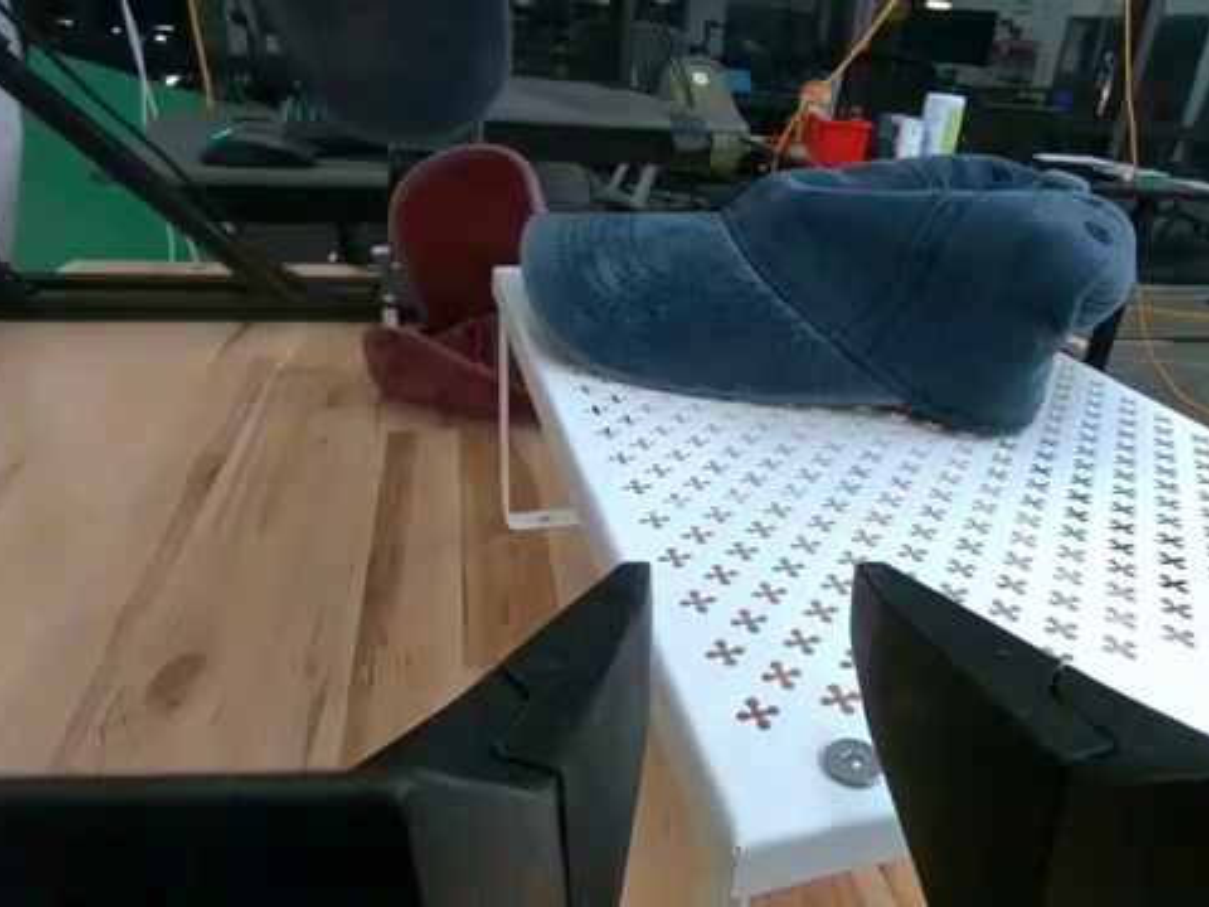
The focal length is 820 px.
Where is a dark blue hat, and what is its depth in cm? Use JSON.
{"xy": [890, 285], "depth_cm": 25.3}
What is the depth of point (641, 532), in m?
0.18
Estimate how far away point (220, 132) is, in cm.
112.5
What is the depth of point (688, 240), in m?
0.28
